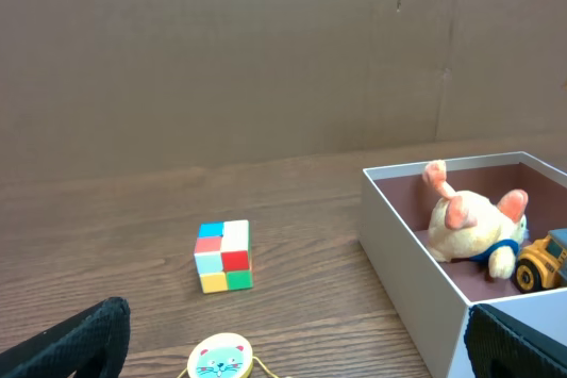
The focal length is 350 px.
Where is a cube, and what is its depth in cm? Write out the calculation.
Position in the image: (221, 244)
Opposite edges: (220, 221), (225, 289)
Apparent size = sqrt((225 - 220)**2 + (289 - 221)**2) = 68 px
Real size ~ 6.7 cm
Distance from the camera = focal length * real size / apparent size = 350 * 6.7 / 68 = 34.5 cm
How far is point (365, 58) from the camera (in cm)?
56.2
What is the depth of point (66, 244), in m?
0.418
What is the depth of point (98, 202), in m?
0.505
